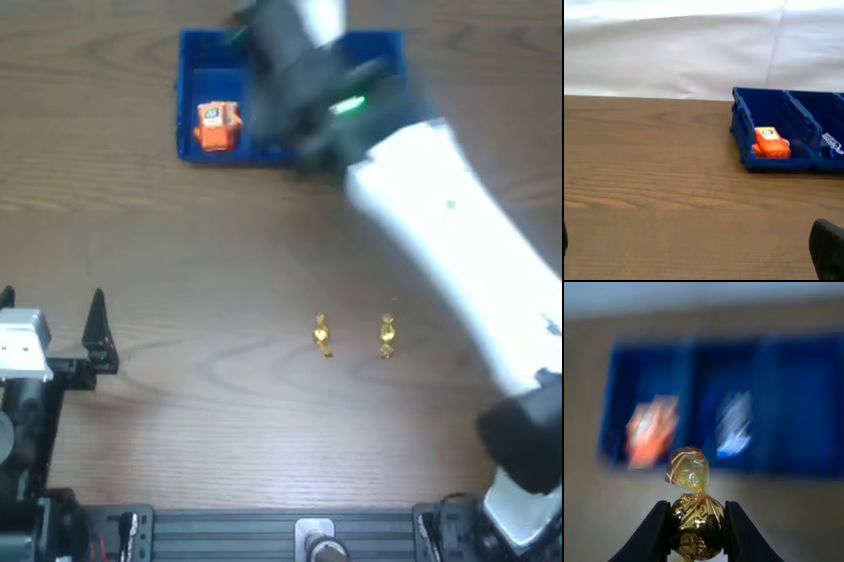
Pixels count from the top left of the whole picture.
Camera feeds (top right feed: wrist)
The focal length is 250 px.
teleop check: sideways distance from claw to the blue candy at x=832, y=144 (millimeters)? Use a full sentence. The TCP must translate sideways to align with the blue candy at x=832, y=144, by 227mm right.
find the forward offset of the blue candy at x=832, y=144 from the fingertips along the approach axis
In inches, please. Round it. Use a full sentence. Measured along the approach axis, the fingertips are short of the blue candy at x=832, y=144 by 12in.
